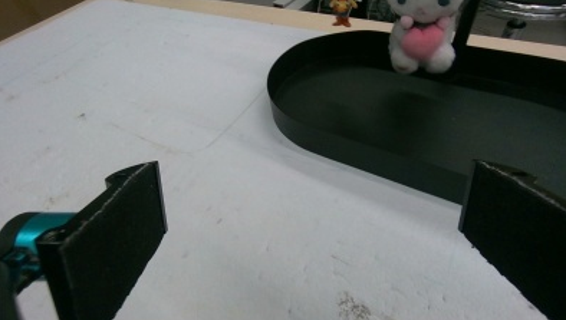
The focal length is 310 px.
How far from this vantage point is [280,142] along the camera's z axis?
0.27m

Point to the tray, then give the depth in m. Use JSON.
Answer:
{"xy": [407, 118], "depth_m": 0.276}

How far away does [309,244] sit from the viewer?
0.679ft

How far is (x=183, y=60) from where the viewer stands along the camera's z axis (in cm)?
38.8

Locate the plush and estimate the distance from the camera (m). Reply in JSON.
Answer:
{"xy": [421, 23], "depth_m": 0.244}

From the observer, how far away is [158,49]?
0.41 meters

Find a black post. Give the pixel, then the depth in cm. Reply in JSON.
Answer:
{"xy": [469, 17], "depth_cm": 25.8}

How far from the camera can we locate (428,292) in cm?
18.0

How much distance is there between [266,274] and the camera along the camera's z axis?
19.6cm

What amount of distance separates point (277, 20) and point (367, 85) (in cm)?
23.0

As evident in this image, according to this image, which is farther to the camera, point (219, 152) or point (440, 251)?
point (219, 152)

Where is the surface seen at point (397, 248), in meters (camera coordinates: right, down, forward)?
(0.072, 0.057, 0.199)

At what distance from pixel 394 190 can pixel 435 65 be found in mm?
116

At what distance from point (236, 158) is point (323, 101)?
0.10 metres

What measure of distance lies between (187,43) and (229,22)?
7.1 cm

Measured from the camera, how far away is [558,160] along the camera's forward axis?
23.0 centimetres

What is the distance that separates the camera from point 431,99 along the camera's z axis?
0.943 feet

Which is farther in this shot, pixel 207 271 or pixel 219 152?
pixel 219 152

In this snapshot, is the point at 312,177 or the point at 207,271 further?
the point at 312,177

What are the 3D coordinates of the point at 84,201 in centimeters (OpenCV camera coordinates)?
(-16.3, 3.4, 25.2)
